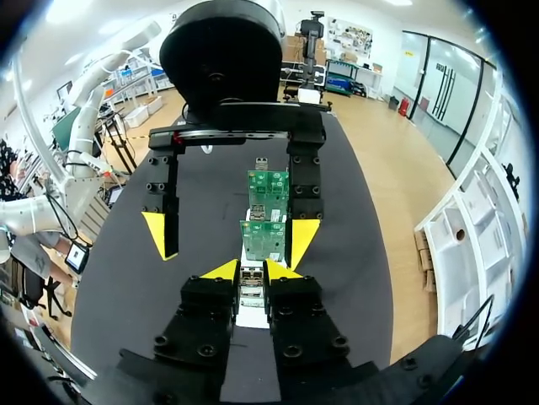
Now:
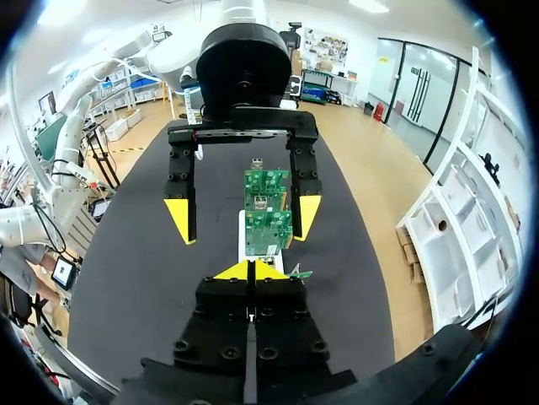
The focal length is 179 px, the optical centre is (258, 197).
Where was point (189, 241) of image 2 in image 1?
[168, 256]
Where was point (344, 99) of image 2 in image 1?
[369, 92]
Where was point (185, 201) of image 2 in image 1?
[161, 215]
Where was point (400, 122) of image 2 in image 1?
[425, 119]
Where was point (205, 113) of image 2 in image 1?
[189, 111]
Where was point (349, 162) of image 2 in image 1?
[372, 157]
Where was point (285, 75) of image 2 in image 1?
[275, 61]
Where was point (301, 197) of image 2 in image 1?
[294, 221]
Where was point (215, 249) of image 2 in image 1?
[218, 248]
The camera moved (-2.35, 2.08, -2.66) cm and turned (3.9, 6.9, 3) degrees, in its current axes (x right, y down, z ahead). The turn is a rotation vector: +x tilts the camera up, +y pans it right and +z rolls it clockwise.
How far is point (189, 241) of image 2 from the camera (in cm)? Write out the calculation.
Match in image 1: (168, 256)
Lens distortion: too large to triangulate
Depth by eye ~ 12.7 cm
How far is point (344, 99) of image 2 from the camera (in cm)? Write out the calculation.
Match in image 1: (369, 92)
Lens distortion: too large to triangulate
Depth by eye ~ 351.1 cm
